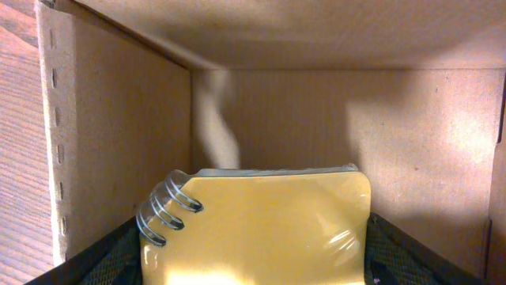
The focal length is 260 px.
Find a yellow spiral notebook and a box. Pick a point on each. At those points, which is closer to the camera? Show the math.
Yellow spiral notebook: at (251, 226), depth ≈ 8.2 cm
Box: at (192, 85), depth ≈ 16.4 cm
Comparison: 8.2 < 16.4
Closer: yellow spiral notebook
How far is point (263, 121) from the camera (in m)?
0.161
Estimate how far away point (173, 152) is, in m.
0.146
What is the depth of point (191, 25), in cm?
9.2
